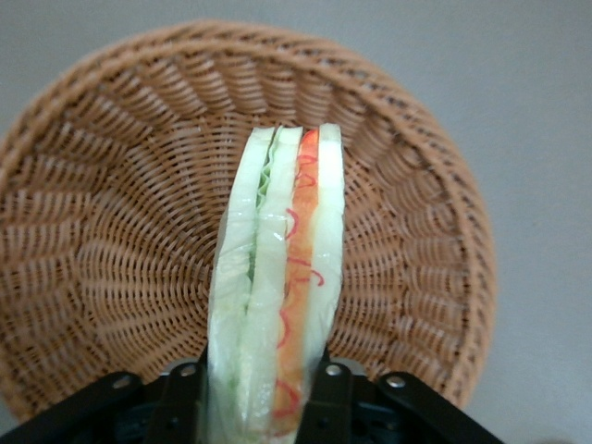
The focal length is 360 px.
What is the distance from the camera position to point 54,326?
0.753 ft

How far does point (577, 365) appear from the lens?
265 mm

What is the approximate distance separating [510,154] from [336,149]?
0.15m

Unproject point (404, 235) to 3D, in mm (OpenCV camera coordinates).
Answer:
(68, 6, 231)

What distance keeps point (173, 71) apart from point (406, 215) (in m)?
0.16

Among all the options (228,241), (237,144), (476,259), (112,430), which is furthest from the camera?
(237,144)

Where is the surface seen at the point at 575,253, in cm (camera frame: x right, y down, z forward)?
(19.6, 1.9, 25.2)

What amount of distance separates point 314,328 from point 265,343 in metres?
0.02

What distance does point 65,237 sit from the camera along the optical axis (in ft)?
0.75

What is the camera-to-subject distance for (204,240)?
0.24 m

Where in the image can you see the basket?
(121, 232)

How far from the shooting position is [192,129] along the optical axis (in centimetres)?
22.4

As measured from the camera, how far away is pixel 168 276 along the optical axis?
23.9cm

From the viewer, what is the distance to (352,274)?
0.23 m

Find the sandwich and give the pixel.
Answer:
(278, 278)

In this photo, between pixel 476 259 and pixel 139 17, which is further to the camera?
pixel 139 17

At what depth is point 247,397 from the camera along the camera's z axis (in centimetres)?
12.2

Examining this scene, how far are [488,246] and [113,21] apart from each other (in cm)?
26.3

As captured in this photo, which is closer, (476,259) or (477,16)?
(476,259)
